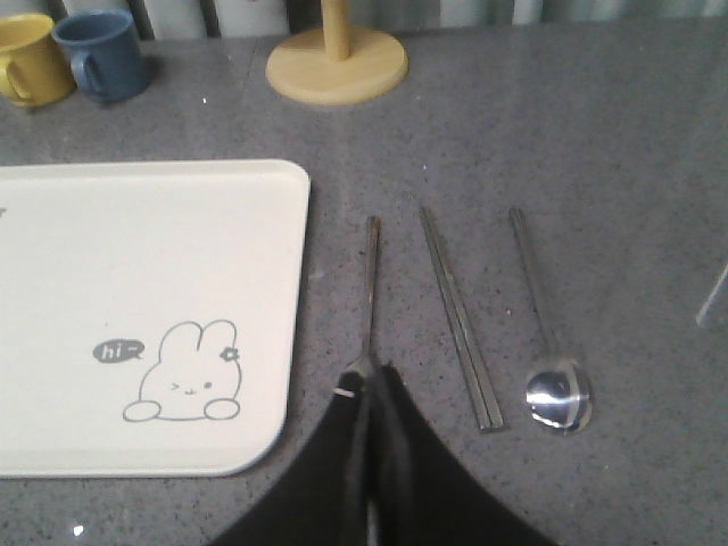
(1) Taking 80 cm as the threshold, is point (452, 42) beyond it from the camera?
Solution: Nope.
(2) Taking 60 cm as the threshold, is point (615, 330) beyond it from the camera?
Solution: Nope.
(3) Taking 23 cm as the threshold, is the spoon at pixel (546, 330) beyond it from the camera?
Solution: Yep.
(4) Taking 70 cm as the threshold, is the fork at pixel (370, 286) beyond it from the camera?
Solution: Nope.
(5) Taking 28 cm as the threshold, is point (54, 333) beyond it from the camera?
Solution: Yep.
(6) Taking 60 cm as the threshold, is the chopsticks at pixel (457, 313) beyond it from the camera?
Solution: Nope.
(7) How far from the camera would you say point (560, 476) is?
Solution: 29.6 cm.
